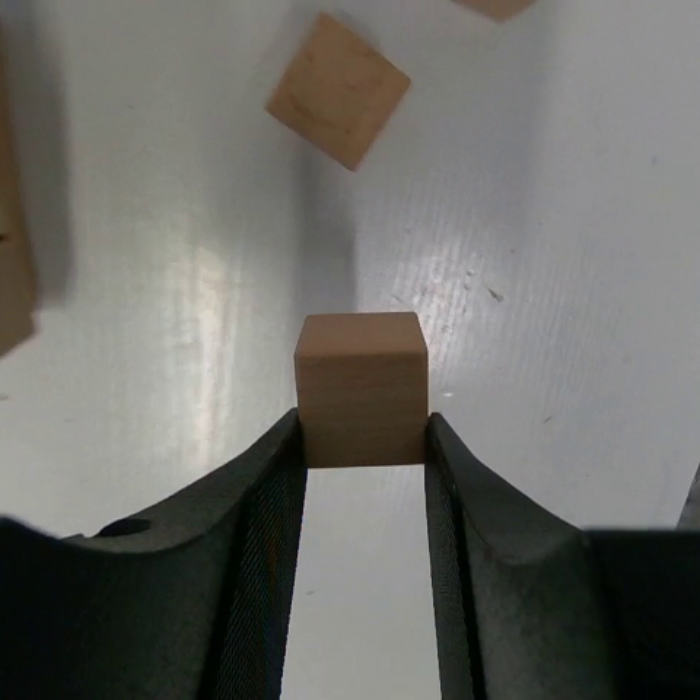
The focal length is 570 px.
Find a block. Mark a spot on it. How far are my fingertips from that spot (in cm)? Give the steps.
Where the fingertips would meet: pixel (365, 421), depth ≈ 14.9 cm
Block: pixel (337, 95), depth ≈ 15.4 cm
Forward = object depth - fingertip depth = 15.4 - 14.9 = 0.5 cm
Right of the fingertips ≈ -0.8 cm
Down from the fingertips ≈ -8.8 cm
Distance = sqrt(forward^2 + right^2 + down^2) = sqrt(0.5^2 + (-0.8)^2 + (-8.8)^2) = 8.9 cm
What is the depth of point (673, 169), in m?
0.20
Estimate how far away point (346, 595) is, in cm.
24.9
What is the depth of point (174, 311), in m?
0.20
